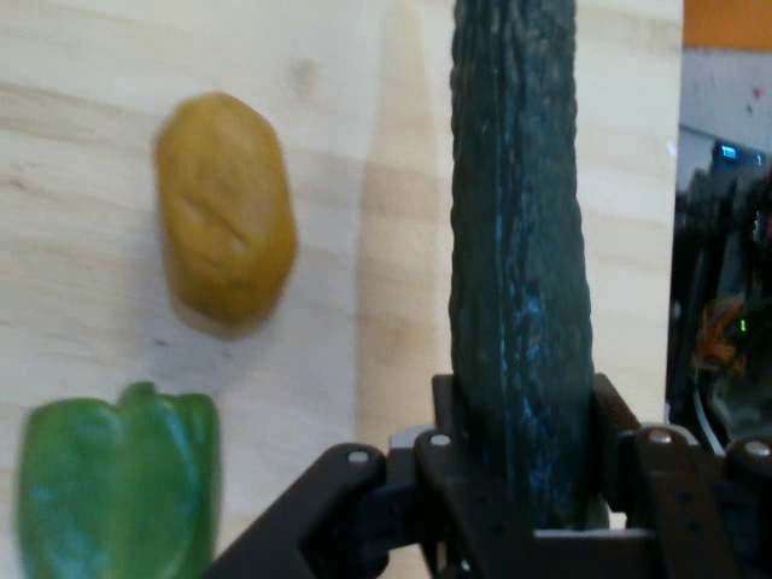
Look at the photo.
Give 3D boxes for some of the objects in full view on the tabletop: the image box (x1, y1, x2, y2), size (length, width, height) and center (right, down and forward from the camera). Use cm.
1. yellow potato: [156, 93, 297, 326]; [8.5, 4.9, 5.3]; [-6.4, -2.8, 30.3] cm

